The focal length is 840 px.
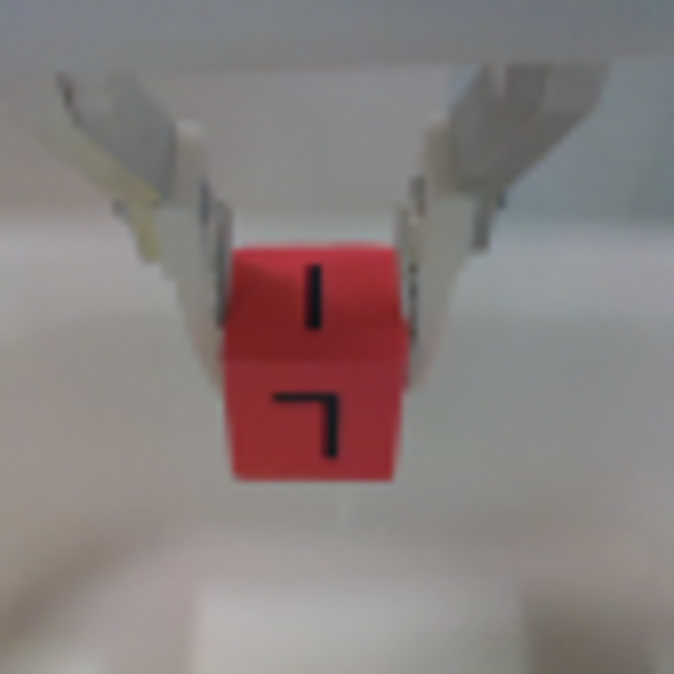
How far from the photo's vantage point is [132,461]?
245 millimetres

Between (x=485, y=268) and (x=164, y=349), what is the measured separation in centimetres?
10.0

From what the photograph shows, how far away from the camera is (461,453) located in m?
0.26

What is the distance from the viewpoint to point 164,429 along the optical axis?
0.24 metres

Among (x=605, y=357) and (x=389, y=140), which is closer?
(x=605, y=357)

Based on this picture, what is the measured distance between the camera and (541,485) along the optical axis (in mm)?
256

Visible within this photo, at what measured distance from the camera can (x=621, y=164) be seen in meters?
0.31

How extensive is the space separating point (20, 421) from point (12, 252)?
2.06 inches

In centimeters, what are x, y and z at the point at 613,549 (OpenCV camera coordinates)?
(7.8, 6.2, 24.8)

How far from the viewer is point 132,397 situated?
0.796ft

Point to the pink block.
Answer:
(324, 373)

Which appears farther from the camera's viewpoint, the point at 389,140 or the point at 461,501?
the point at 389,140

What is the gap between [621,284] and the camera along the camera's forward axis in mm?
259

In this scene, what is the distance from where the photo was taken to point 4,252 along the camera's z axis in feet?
0.84

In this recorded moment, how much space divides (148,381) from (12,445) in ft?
0.14

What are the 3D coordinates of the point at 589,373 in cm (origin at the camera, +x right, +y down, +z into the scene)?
(7.3, 1.0, 25.4)

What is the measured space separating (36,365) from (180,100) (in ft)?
0.37
